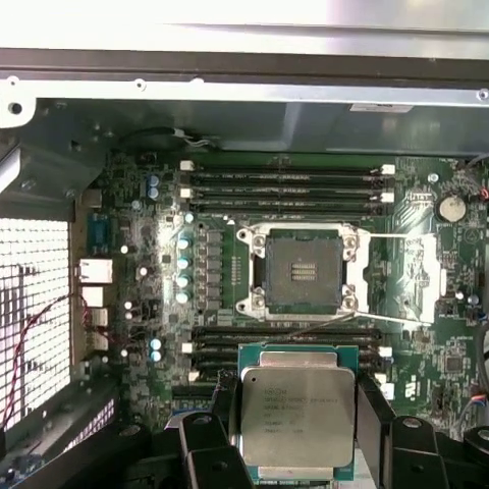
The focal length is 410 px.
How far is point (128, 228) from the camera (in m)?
0.312
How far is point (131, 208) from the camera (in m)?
0.312
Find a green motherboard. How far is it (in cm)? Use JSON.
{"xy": [237, 249], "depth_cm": 31.4}
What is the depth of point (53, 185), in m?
0.226
